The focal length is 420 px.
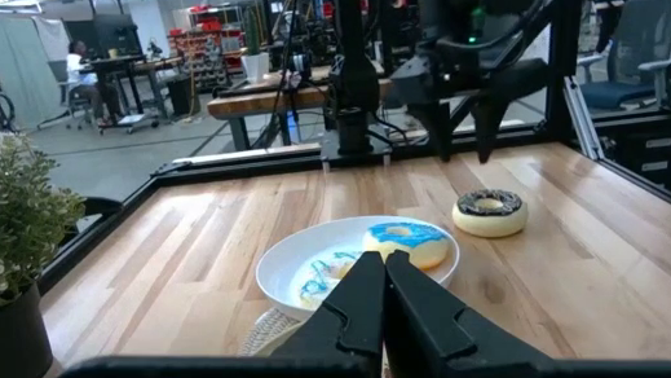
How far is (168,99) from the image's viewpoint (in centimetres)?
461.1

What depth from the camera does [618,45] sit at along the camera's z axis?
260.6cm

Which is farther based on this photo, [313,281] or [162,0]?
[162,0]

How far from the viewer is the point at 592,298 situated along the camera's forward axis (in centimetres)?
34.4

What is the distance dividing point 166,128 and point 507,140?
14.268ft

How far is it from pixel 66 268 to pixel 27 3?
4978 mm

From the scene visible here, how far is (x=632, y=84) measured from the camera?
8.374 ft

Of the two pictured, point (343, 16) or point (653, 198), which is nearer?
point (653, 198)

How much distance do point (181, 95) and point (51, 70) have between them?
4.333ft

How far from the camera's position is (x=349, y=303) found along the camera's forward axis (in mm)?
74

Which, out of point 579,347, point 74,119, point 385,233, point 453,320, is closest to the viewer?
point 453,320

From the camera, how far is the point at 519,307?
347mm

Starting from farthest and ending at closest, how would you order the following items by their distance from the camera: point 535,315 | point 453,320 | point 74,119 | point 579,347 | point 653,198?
point 74,119 > point 653,198 > point 535,315 > point 579,347 > point 453,320

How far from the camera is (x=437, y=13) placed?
436 millimetres

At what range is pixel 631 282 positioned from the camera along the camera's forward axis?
1.163ft

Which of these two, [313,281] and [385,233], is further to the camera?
[385,233]

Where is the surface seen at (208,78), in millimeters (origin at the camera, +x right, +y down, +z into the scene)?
(-1223, -1068, 4127)

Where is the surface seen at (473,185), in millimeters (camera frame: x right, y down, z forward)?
(201, -4, 601)

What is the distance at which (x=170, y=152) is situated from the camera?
356.3 centimetres

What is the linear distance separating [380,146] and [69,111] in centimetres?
483.5

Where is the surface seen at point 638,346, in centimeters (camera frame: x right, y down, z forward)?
(22.0, 11.4, 29.0)

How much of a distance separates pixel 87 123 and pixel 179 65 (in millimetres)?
1381

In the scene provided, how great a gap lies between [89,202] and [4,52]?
4.72 metres
